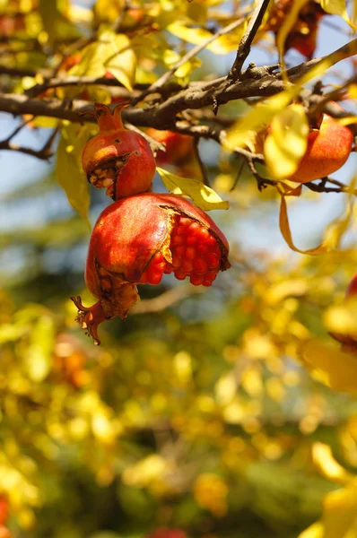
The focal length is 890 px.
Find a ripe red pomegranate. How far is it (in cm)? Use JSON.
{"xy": [146, 252], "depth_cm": 47.4}
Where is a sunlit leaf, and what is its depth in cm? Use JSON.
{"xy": [74, 167], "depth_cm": 59.9}
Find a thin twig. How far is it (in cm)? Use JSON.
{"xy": [186, 59], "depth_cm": 58.2}
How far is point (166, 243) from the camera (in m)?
0.486
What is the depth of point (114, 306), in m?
0.507
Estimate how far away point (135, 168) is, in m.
0.500
